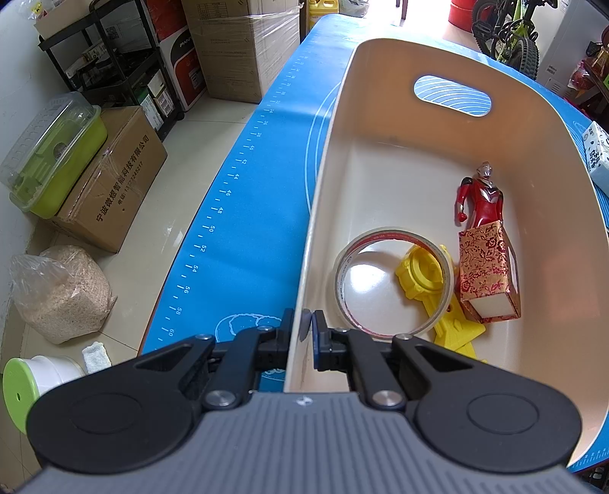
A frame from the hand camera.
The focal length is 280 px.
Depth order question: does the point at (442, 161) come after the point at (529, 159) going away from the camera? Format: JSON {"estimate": true}
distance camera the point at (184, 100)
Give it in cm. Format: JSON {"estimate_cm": 90.4}
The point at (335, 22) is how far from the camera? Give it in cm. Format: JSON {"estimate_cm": 41.3}
